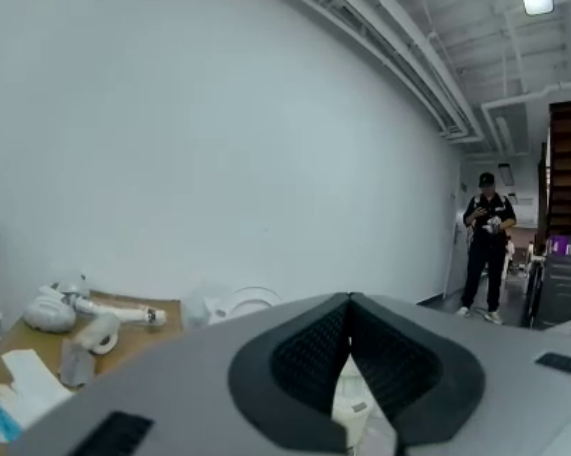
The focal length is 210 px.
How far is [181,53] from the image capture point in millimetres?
832

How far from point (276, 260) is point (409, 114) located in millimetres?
1915

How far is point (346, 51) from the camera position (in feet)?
4.105

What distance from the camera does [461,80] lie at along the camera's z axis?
1345mm

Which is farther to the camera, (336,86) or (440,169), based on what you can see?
(440,169)

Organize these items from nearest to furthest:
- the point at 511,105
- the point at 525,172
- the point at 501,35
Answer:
the point at 501,35
the point at 511,105
the point at 525,172

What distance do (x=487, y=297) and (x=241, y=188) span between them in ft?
9.248

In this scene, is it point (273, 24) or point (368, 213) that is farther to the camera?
point (368, 213)

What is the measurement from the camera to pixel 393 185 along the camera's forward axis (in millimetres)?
1651

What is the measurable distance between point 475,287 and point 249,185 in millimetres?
2521

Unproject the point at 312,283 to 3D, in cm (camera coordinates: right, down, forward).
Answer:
(16.4, 35.5, 134.9)

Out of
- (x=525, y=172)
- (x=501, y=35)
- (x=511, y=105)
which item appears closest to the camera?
(x=501, y=35)

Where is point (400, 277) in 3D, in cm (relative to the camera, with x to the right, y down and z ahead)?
(107.6, 51.6, 183.1)

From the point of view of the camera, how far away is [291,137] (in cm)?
116.7

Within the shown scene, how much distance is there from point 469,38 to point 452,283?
10.530 feet

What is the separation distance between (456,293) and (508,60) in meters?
3.266

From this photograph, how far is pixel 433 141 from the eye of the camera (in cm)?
197.8

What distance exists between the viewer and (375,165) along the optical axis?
1.516 metres

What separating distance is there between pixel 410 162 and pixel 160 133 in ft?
6.624

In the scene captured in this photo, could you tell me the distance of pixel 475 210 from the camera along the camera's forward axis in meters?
1.739

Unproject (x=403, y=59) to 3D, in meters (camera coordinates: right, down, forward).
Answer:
(0.965, -1.478, 1.281)

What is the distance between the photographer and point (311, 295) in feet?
4.444
